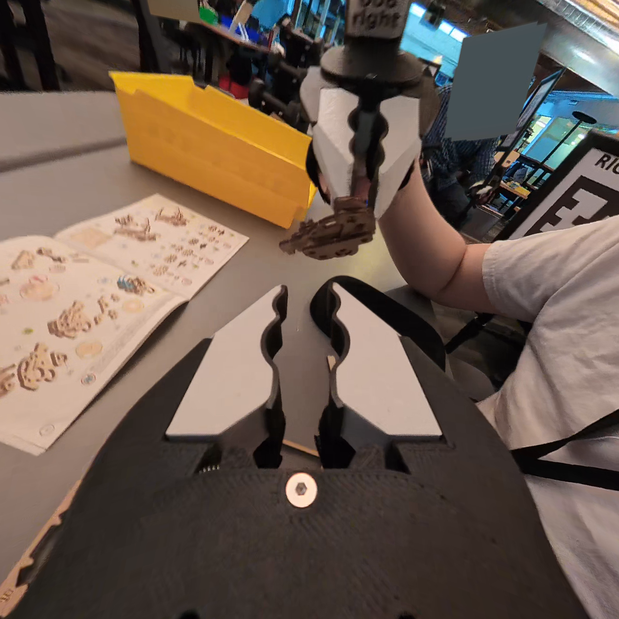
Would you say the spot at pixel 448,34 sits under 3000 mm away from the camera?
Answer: no
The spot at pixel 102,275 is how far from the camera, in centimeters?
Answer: 23.0 cm
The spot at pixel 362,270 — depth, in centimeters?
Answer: 44.6 cm
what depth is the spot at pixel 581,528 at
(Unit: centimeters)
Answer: 22.4 cm
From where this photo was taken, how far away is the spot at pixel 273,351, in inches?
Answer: 4.2 in
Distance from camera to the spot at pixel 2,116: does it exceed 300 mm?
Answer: yes
